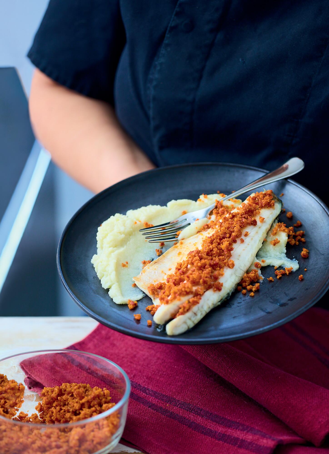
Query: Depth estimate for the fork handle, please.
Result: 622 mm.
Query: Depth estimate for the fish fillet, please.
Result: 537 mm.
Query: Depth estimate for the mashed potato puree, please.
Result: 613 mm.
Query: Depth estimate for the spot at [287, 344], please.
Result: 621 mm.
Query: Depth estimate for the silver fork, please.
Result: 628 mm.
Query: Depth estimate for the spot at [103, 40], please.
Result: 775 mm.
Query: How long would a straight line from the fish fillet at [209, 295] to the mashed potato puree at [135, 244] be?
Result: 112 mm.
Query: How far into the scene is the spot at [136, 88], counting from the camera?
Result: 747 mm.
